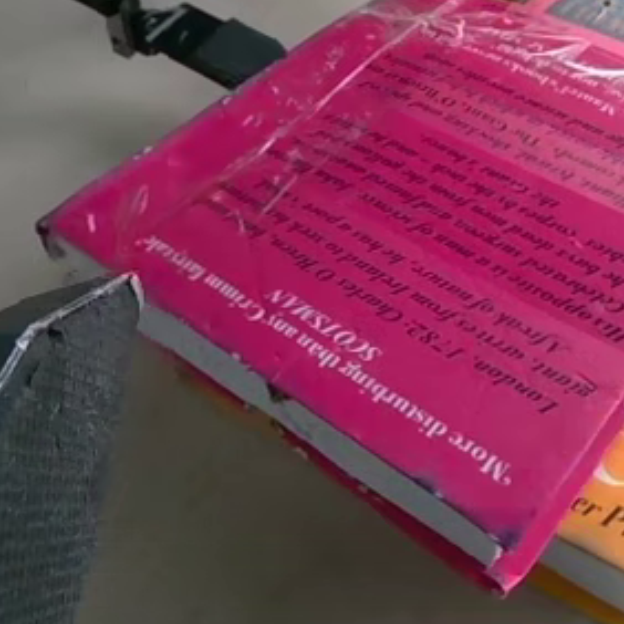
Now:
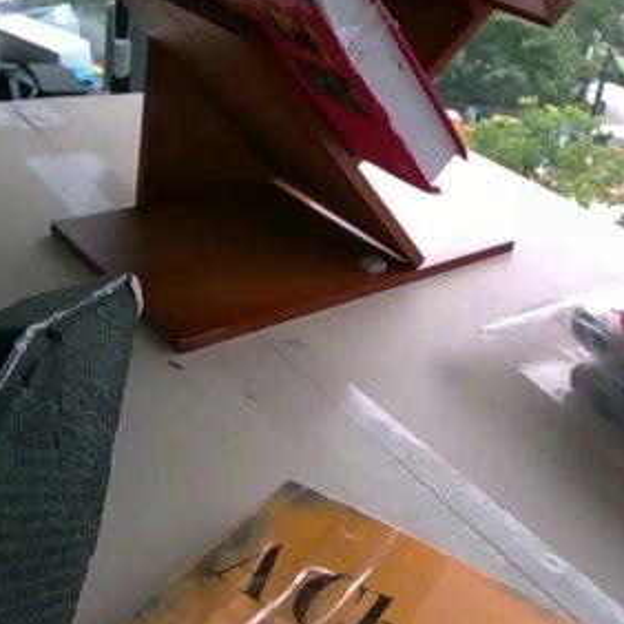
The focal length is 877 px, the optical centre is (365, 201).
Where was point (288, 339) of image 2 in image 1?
out of view
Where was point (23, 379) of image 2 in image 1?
on the gripper
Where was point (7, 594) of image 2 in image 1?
on the gripper
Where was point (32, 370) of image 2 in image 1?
on the gripper
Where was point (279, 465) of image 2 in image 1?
out of view
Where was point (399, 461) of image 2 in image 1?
out of view
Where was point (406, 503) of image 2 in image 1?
hidden
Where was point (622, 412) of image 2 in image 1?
out of view
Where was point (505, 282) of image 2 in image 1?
out of view
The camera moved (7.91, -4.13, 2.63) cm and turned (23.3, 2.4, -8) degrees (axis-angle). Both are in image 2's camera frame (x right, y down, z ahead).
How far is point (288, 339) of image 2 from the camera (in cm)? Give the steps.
Match in image 1: out of view, so can't triangulate
Depth by eye ≈ 49.0 cm
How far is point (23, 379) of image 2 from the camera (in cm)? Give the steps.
Match in image 1: it moves with the camera, so can't triangulate
Depth by eye ≈ 7.3 cm
